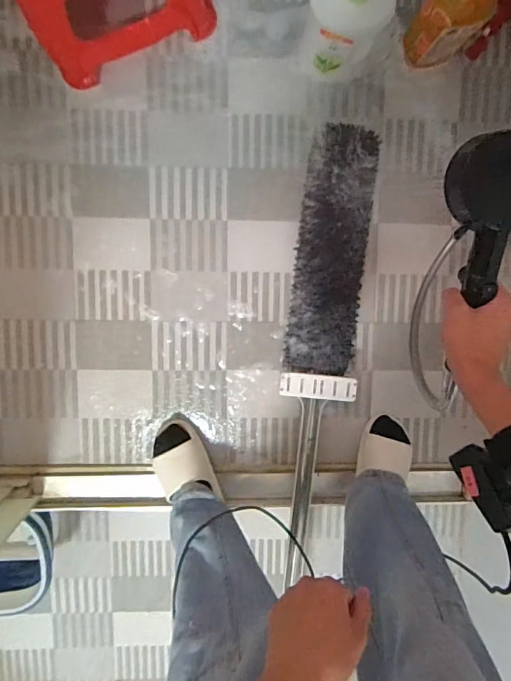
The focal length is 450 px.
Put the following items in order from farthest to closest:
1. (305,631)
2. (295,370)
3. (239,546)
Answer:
(295,370)
(239,546)
(305,631)

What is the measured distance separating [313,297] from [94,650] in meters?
1.10

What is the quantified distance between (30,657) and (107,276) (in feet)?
3.46

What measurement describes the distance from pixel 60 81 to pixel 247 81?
1.137 ft

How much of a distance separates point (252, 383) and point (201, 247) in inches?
11.51

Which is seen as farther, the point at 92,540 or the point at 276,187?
the point at 92,540

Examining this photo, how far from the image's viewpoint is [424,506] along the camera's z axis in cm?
83.9

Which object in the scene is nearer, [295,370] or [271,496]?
[295,370]

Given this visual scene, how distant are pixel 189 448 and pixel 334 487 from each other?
1.029 ft

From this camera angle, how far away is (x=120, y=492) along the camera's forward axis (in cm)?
96.4

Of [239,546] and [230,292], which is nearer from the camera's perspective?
[239,546]

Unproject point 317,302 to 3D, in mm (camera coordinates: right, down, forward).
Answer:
(118, -73, 835)

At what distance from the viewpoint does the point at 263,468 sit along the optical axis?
37.24 inches

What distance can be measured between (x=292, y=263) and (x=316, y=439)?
34.9 cm

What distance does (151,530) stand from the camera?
1.15 metres

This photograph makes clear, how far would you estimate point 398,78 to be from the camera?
80.9 centimetres

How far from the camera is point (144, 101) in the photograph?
0.82 meters

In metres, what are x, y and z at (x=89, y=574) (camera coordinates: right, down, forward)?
(-0.412, 0.580, 1.174)

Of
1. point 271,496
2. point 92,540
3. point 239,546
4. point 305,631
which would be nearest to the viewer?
point 305,631

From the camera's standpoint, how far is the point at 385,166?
0.84 metres

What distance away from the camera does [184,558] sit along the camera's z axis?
780 millimetres

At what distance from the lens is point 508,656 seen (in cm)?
86.5

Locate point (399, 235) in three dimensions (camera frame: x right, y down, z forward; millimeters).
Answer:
(290, -211, 864)
